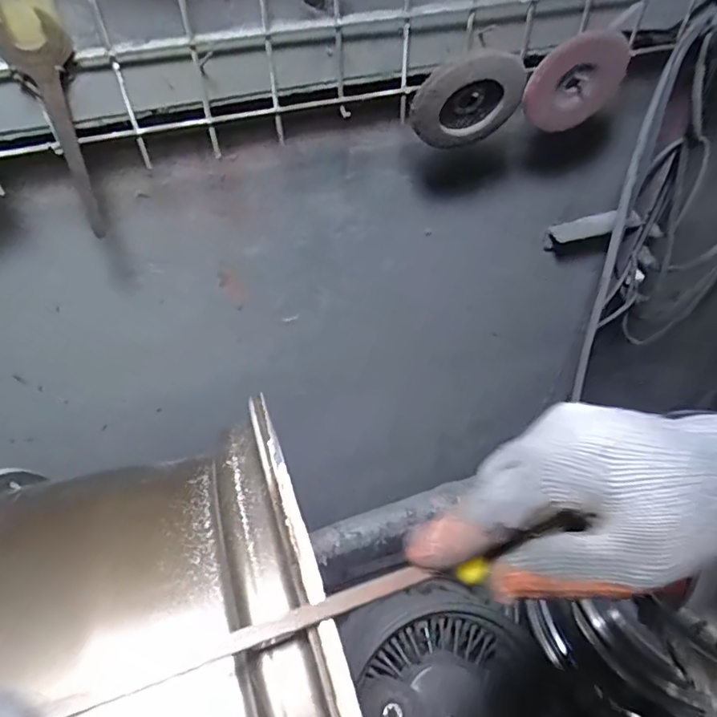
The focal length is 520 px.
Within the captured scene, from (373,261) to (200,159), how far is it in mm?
231

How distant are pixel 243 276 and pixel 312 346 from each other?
0.492ft

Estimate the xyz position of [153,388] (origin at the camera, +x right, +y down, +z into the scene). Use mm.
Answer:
(-261, 38, 669)

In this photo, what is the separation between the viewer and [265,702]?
234 millimetres

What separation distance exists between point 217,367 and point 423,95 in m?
0.42

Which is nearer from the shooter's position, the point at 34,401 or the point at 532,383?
the point at 34,401

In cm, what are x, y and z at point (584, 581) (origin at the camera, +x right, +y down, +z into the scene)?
(9.6, 9.5, 22.4)

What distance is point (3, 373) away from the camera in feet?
1.89

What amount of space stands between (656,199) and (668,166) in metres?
0.04

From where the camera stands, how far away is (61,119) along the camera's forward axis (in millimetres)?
378

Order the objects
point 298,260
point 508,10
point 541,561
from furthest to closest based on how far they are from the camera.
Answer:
point 298,260 → point 508,10 → point 541,561

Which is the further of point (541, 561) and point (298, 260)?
point (298, 260)

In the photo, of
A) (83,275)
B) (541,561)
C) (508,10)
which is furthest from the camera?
(83,275)

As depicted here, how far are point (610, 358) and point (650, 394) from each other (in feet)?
0.57

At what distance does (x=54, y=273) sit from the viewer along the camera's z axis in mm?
517

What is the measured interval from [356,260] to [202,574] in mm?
422

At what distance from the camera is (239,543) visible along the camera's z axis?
0.28m

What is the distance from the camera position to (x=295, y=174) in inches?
20.66

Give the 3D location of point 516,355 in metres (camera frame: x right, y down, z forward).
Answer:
(0.256, -0.005, 0.847)

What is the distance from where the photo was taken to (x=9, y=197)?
17.91 inches

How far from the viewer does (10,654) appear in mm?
243

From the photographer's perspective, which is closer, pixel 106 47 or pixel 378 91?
pixel 106 47

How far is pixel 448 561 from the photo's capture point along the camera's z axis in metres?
0.23
